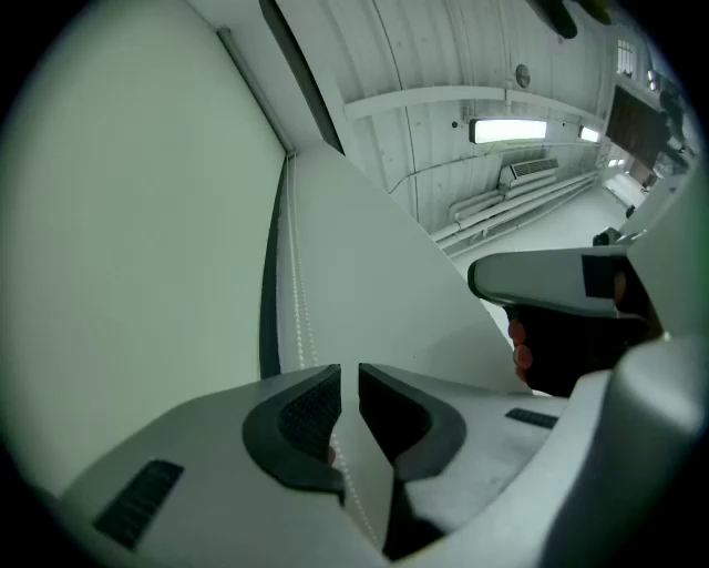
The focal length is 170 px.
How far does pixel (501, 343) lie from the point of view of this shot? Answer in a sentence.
Pixel (501, 343) has a depth from the camera of 121 millimeters.
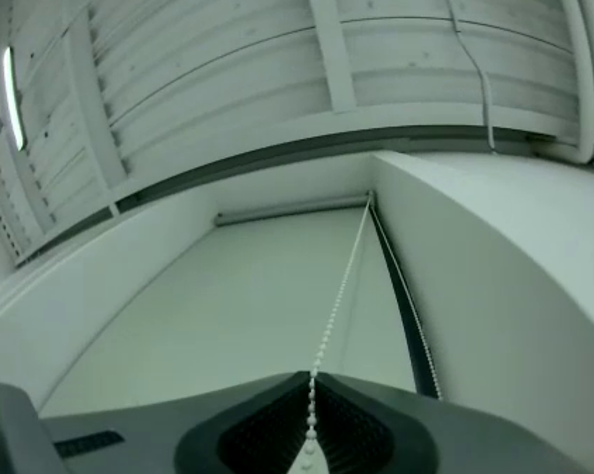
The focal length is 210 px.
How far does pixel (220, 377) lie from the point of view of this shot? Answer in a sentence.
Pixel (220, 377) has a depth from the camera of 294 millimeters.
